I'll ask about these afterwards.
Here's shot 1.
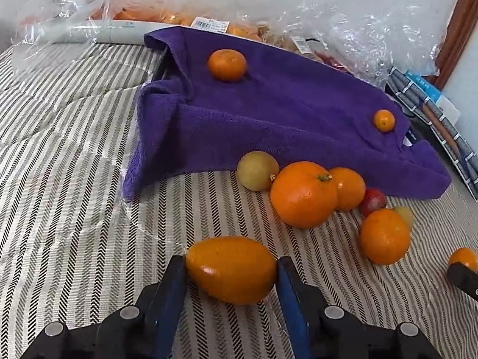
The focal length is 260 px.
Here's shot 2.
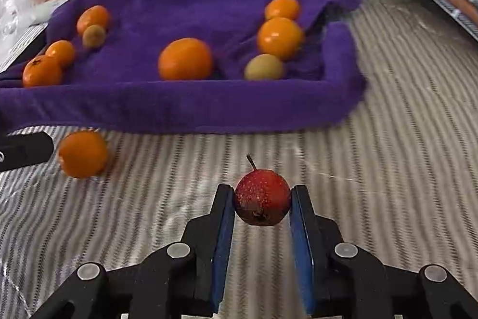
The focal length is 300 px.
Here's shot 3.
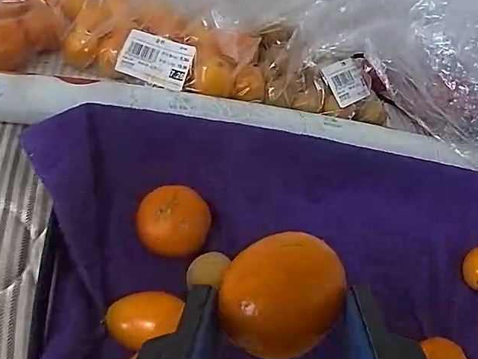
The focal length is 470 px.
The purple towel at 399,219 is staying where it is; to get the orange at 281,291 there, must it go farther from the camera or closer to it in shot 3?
Farther.
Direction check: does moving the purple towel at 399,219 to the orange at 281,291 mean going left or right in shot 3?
Left.
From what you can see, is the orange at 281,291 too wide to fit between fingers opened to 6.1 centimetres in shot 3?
No.
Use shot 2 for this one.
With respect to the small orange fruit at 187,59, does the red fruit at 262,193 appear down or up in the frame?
Down.
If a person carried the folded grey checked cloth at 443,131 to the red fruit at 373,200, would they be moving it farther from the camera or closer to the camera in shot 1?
Closer.
